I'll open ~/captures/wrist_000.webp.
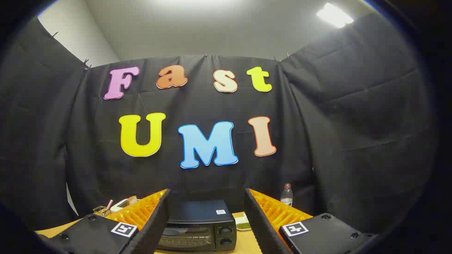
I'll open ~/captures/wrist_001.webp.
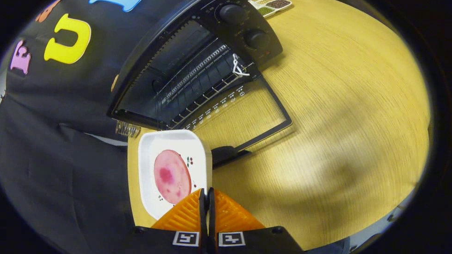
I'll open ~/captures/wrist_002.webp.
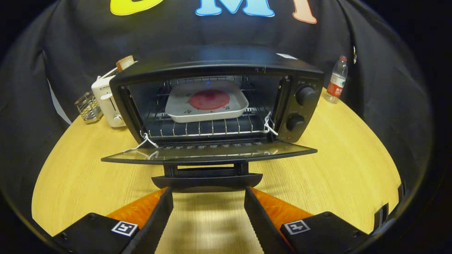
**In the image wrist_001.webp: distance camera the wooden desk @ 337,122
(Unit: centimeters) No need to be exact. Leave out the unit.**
17

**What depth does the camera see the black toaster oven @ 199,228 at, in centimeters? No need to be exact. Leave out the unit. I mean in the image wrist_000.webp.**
34

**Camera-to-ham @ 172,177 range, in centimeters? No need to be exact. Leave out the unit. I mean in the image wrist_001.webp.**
18

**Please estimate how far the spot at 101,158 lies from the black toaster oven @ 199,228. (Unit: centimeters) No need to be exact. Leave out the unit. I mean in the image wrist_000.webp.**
83

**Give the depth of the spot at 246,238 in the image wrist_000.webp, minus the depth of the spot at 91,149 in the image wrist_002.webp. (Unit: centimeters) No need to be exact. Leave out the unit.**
18

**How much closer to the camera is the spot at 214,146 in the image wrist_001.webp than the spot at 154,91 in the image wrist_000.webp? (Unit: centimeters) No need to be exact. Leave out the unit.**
70

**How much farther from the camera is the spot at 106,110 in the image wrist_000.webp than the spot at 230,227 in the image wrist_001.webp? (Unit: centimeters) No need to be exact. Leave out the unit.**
77

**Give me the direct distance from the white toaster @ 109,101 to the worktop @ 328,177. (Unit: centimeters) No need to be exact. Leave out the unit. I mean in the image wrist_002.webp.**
52

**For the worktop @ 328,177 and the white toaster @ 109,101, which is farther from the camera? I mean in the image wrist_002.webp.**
white toaster

